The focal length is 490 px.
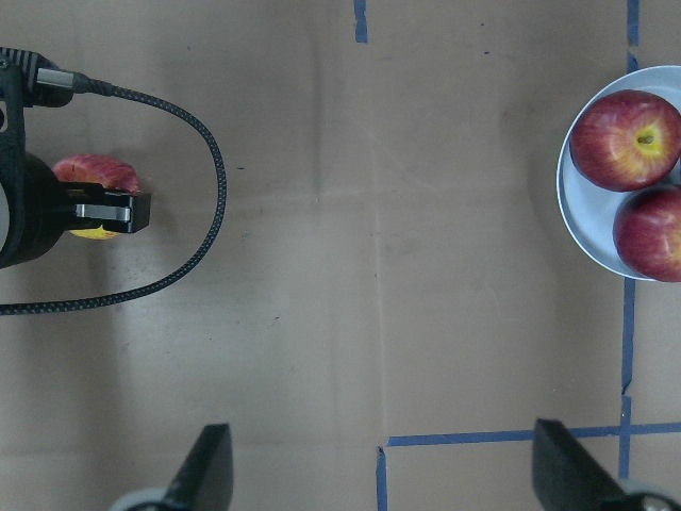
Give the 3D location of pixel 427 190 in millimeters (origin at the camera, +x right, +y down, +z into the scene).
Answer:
(77, -61, 446)

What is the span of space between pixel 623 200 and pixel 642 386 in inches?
7.17

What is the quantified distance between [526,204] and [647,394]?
0.221 m

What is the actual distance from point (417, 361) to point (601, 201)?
0.220 m

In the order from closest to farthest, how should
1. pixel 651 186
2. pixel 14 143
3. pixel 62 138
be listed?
pixel 14 143, pixel 651 186, pixel 62 138

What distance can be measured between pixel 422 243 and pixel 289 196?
129 millimetres

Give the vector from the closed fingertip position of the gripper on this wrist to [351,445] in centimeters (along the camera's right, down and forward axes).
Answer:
(-0.3, 12.6, 32.1)

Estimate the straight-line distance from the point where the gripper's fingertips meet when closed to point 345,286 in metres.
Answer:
0.301

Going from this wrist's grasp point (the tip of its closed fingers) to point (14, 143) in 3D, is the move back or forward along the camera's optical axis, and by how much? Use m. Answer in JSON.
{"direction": "forward", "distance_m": 0.094}

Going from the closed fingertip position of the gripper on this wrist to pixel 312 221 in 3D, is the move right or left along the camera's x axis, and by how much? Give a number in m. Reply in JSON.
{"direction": "left", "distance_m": 0.039}

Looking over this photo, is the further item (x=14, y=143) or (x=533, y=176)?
(x=533, y=176)

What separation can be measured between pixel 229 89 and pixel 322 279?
0.618 feet

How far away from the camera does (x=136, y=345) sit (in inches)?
18.49

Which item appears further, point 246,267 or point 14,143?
point 246,267

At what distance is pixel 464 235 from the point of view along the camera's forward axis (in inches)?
17.78

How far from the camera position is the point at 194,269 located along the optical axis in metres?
0.459

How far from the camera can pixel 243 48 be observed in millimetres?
431

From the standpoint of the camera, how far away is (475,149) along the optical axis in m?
0.440

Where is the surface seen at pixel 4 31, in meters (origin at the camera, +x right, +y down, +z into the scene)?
(-0.296, -0.199, 0.431)

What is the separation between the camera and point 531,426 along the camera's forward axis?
0.478 meters

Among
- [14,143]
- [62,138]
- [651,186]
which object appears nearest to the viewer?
[14,143]

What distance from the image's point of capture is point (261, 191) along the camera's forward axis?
1.470ft

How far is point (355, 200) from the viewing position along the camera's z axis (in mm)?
448

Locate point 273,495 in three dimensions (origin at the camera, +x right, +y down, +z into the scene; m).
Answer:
(-0.067, 0.237, 0.490)

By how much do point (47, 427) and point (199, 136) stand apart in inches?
12.64

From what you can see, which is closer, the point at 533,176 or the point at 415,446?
the point at 533,176

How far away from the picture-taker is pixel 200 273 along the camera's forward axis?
459mm
